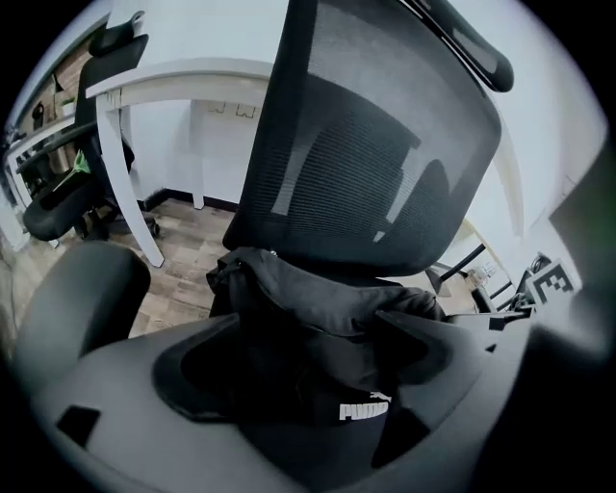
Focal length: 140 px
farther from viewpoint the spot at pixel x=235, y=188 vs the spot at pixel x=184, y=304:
The spot at pixel x=235, y=188.
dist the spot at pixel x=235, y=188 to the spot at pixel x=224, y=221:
203 mm.
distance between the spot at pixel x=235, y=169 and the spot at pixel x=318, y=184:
734 mm.
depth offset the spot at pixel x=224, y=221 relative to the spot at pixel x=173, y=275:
275 mm.
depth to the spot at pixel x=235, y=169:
677 mm.
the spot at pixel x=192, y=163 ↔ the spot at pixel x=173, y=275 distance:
600 mm.
